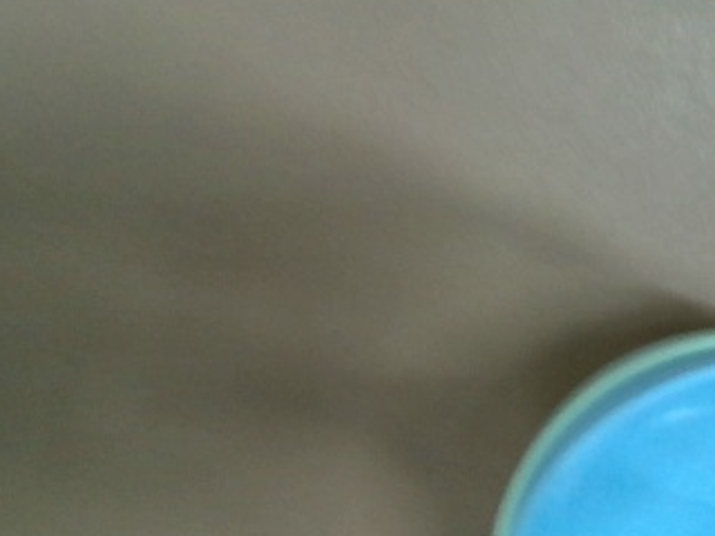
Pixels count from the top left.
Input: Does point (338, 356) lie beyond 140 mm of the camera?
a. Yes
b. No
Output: a.
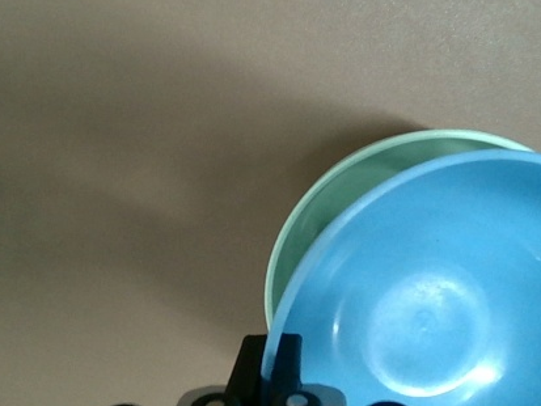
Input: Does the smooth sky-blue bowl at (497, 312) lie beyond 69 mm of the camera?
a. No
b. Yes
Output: b.
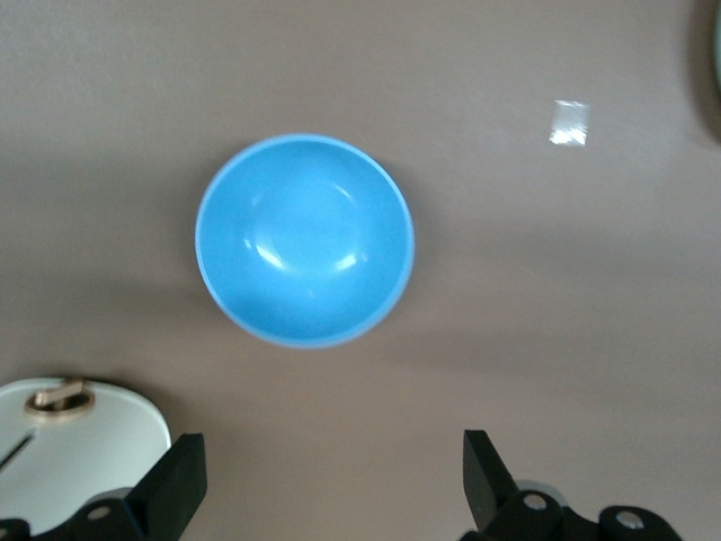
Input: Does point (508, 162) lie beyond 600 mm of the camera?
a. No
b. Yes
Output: a.
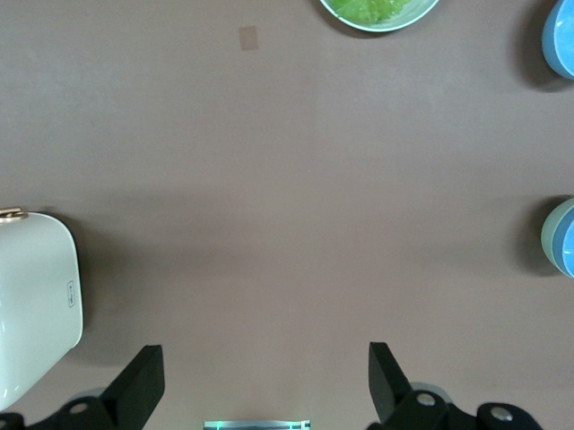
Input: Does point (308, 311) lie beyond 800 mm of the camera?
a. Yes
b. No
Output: b.
